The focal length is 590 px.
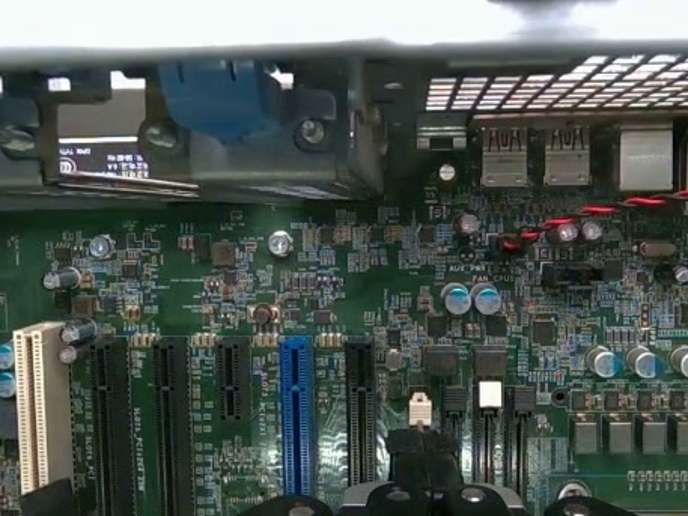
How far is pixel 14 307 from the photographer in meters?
0.20

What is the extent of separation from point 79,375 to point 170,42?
0.19 metres

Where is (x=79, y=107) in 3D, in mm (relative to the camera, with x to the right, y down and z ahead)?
(-37, -21, 84)

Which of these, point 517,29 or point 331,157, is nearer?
point 517,29

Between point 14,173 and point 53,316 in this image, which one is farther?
point 53,316

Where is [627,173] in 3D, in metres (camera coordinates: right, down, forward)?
(0.075, -0.022, 0.152)

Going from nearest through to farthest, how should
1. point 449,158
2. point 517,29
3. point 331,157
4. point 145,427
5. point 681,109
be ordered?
1. point 517,29
2. point 331,157
3. point 681,109
4. point 449,158
5. point 145,427

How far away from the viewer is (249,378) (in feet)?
0.63

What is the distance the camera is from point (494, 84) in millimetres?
119

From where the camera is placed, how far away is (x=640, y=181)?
15.1cm

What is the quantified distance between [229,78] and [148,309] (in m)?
0.15

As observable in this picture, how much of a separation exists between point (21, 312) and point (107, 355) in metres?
0.04

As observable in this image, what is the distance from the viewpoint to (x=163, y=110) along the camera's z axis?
0.08 metres

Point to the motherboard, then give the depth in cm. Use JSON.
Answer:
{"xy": [203, 286], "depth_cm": 19.5}

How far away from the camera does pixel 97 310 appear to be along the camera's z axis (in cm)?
20.0

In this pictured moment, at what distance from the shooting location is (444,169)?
172 millimetres

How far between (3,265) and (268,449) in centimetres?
10.6

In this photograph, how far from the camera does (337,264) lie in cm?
19.0
